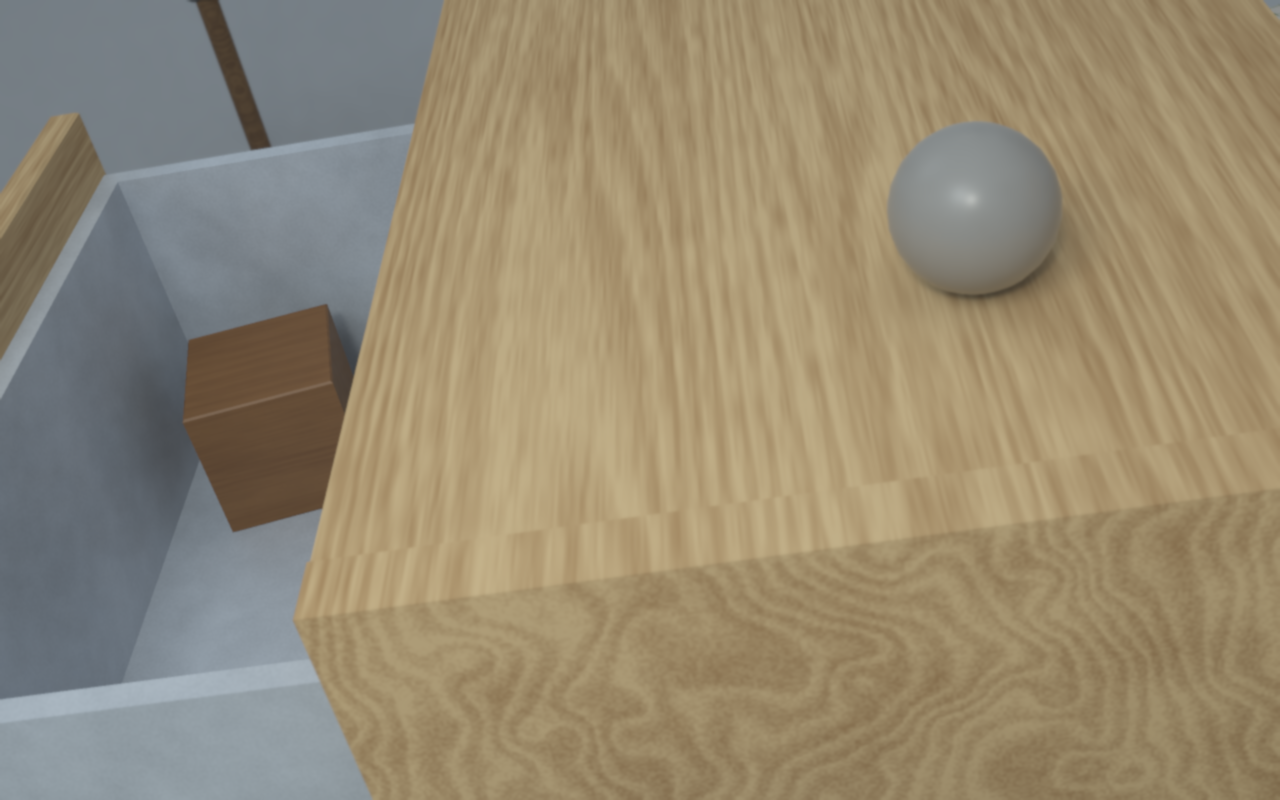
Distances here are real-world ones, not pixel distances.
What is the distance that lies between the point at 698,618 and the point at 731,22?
0.259m

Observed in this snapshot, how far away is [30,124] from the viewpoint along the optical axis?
2842 millimetres

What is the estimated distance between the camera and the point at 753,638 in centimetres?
31.6

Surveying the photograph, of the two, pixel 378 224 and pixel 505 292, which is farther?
pixel 378 224

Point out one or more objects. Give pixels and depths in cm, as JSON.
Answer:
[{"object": "ball", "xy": [974, 207], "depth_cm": 33.4}]

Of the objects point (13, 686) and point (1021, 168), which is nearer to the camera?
point (1021, 168)

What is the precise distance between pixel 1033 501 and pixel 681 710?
88mm

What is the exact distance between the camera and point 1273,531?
29.9 centimetres

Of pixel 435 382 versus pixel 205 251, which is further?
pixel 205 251

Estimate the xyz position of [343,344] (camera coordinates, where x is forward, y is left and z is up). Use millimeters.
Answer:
(652, 127, 24)

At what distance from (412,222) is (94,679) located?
21.2 centimetres

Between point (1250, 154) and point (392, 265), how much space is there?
22.7 cm

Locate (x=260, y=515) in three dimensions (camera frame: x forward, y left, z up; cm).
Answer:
(59.9, 14.9, -4.5)

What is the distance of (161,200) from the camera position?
60.9cm

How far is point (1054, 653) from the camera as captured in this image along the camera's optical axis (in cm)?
32.0

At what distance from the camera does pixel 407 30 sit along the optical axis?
2880 millimetres

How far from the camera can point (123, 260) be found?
1.964 ft

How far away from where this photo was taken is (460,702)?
0.328 metres
